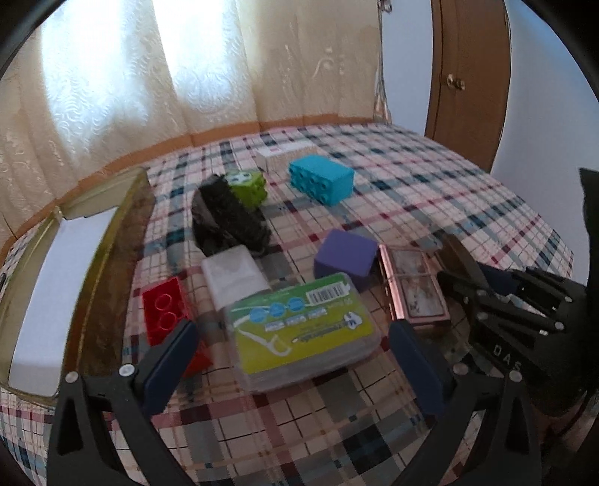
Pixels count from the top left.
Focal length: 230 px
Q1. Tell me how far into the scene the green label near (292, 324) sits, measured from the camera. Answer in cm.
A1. 11.7 centimeters

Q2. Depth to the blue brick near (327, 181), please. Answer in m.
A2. 0.219 meters

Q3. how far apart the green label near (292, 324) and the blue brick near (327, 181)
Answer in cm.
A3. 15.5 centimeters

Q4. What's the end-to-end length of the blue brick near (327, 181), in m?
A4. 0.076 meters

